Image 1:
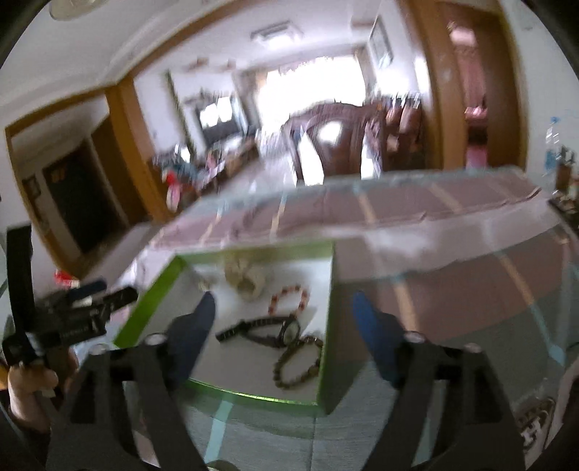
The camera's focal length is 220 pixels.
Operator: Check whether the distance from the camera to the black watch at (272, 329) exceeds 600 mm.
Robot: no
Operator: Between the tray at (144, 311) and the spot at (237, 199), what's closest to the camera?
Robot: the tray at (144, 311)
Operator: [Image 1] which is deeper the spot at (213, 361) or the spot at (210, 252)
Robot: the spot at (210, 252)
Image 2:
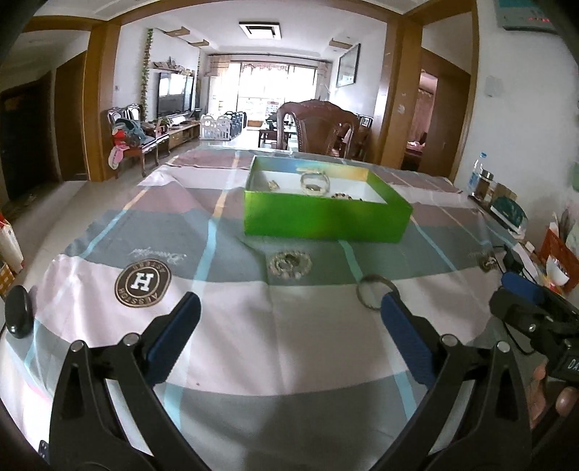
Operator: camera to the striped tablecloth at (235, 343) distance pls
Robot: 186 mm
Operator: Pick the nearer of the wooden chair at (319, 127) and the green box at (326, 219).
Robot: the green box
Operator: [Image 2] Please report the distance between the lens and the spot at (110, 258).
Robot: 241 mm
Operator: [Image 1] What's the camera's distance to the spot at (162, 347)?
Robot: 79 mm
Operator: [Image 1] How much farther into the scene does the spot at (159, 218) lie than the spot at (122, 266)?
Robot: 742 mm
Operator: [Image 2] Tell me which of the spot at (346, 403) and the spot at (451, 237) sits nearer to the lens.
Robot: the spot at (346, 403)
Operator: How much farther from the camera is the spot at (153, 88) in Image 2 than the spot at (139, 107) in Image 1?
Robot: 518 mm
